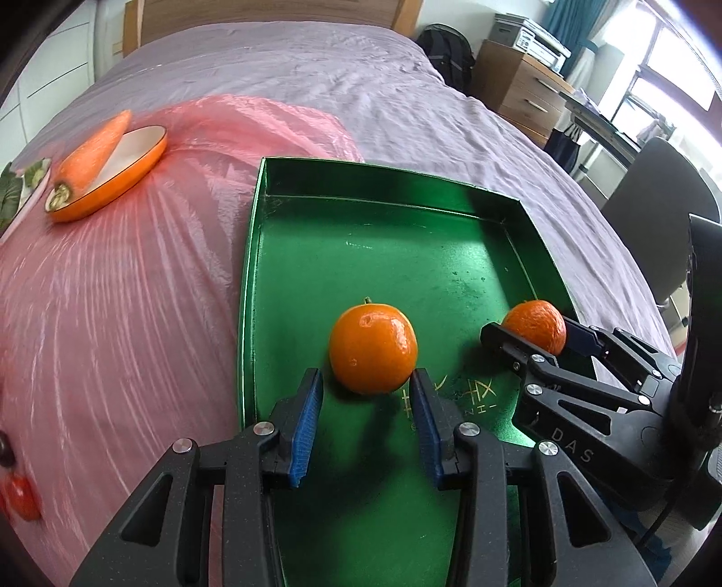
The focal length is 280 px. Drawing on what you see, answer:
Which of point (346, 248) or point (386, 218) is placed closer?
point (346, 248)

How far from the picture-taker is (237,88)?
0.331 m

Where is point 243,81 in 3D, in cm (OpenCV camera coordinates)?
(-22.3, -42.1, 35.8)

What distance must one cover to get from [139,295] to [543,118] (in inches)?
73.70

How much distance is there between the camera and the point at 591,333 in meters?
0.133

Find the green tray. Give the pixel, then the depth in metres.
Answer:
(518,211), 0.210 metres

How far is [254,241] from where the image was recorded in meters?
0.147

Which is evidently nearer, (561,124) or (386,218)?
(386,218)

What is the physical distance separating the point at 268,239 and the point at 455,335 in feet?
0.423

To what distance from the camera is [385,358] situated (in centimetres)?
10.9

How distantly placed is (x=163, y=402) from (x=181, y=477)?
0.066m

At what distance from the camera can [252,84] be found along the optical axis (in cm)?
34.7

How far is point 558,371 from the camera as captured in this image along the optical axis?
98 millimetres

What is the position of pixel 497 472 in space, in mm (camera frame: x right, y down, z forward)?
(34, 42, 55)

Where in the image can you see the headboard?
(270, 14)

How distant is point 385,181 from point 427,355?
0.405 feet

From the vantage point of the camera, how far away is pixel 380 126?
0.309m

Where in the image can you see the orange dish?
(113, 180)

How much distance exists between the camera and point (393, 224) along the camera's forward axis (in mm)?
193
